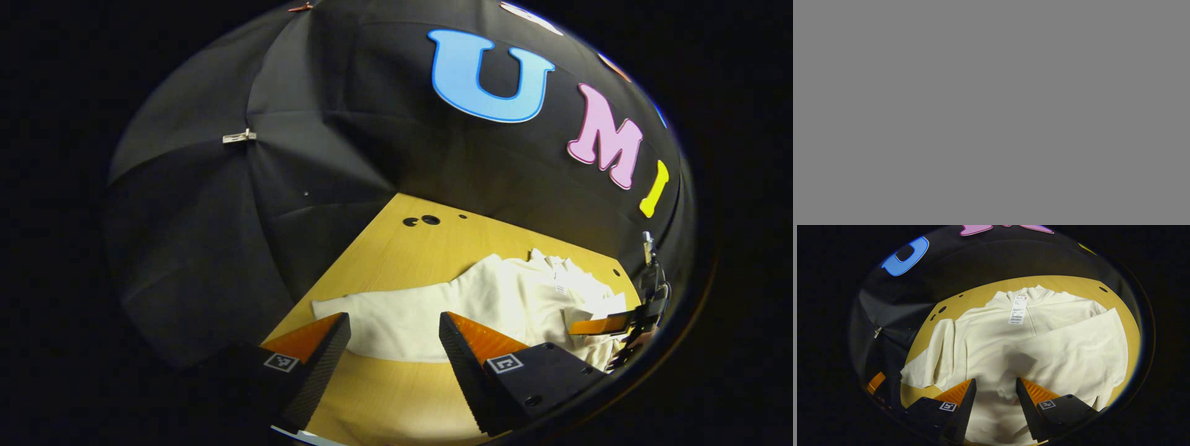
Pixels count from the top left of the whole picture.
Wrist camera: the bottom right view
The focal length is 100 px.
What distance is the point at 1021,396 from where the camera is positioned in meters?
0.099

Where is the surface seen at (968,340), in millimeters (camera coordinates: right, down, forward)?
(-63, 7, 235)

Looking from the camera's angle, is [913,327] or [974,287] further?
[913,327]

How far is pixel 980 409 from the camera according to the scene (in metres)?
0.130

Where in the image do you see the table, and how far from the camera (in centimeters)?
[920,338], 37.4 centimeters

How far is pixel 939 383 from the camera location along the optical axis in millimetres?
196

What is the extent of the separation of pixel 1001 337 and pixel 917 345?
1.270ft

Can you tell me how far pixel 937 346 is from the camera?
0.755 feet

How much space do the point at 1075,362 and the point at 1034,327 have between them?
121 mm

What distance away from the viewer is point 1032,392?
9.0 centimetres

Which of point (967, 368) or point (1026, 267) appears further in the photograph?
point (1026, 267)

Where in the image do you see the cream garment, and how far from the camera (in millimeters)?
(987,347), 207 millimeters

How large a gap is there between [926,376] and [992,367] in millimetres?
173

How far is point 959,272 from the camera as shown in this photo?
344 millimetres

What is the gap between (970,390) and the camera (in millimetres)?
109

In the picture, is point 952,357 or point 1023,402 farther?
point 952,357

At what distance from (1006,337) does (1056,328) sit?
0.364ft

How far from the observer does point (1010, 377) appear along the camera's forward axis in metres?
0.148

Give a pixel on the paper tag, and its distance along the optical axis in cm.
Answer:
(1018, 310), 24.7 cm

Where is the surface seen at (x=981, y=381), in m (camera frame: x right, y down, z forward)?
(-0.023, 0.090, 0.164)
